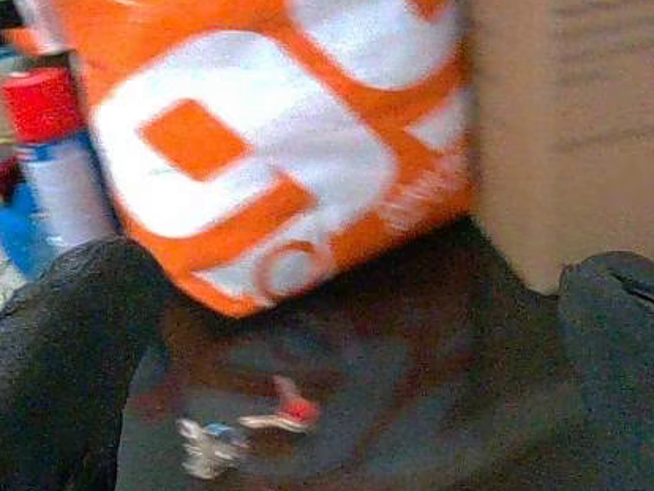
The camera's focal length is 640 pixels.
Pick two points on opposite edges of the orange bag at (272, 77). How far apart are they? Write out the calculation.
Real size ≈ 27.3 cm
Edges: (87, 90), (459, 64)
Size in the image = sqrt((459 - 87)^2 + (90 - 64)^2) = 373 px
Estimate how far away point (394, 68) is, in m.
0.460
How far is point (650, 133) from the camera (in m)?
0.410
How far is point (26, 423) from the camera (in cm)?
6.4
